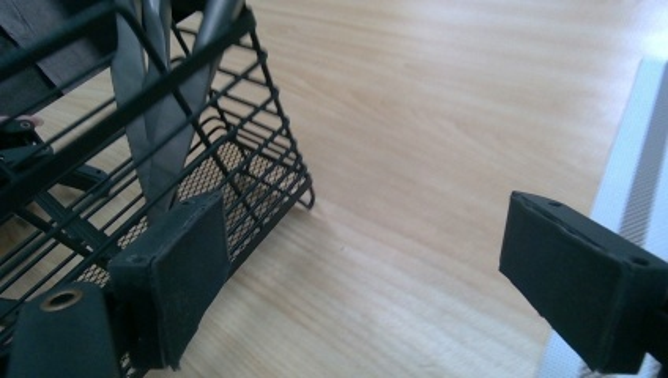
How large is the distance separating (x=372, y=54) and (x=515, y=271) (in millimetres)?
286

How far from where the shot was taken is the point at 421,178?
0.750 ft

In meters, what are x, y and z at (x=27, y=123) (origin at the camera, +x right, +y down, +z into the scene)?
(-0.216, -0.046, 0.241)

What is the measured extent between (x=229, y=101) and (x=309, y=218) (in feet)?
0.540

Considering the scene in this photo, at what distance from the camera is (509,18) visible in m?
0.333

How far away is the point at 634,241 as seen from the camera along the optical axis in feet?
0.590

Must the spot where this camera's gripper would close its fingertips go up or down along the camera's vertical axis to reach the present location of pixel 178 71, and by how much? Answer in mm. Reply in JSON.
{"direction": "up", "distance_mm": 46}

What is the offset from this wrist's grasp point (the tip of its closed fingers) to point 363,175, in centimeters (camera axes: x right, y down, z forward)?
(1.2, -1.5, 12.6)

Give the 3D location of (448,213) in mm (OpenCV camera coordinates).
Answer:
(70, 15, 209)

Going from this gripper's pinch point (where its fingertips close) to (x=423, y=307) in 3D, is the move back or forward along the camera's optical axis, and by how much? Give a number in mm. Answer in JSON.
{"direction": "forward", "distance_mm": 65}

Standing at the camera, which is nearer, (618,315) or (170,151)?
(618,315)

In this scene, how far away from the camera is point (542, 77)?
0.271 meters

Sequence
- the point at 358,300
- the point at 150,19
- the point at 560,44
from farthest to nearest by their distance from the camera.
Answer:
1. the point at 560,44
2. the point at 358,300
3. the point at 150,19

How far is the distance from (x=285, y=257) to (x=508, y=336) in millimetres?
125

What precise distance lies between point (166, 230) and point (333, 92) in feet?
0.827

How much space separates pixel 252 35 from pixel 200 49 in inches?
0.96

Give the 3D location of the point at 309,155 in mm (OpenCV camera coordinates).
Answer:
(-18, -25, 259)

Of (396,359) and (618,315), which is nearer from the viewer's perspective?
(618,315)

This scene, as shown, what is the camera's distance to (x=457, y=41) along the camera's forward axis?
0.322 m

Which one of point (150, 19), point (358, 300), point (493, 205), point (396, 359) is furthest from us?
point (493, 205)

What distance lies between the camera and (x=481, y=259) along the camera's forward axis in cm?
18.8

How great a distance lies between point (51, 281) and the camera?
0.235 metres

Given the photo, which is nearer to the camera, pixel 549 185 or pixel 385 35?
pixel 549 185

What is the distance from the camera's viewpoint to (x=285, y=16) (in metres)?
0.413

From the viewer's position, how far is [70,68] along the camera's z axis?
3.222 feet

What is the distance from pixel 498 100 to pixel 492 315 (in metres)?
0.169

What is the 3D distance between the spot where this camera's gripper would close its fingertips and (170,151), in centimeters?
8.5
